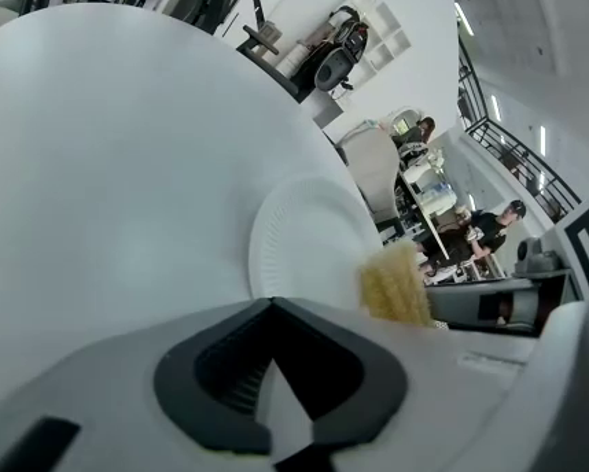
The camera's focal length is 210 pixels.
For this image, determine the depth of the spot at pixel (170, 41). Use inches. It's 6.3 inches away.
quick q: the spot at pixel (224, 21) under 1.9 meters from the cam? Yes
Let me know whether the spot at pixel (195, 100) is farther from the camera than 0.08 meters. Yes
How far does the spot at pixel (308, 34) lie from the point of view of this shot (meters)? Looks like 1.606 meters.
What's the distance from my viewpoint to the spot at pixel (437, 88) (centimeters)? That's 208.4 centimeters.
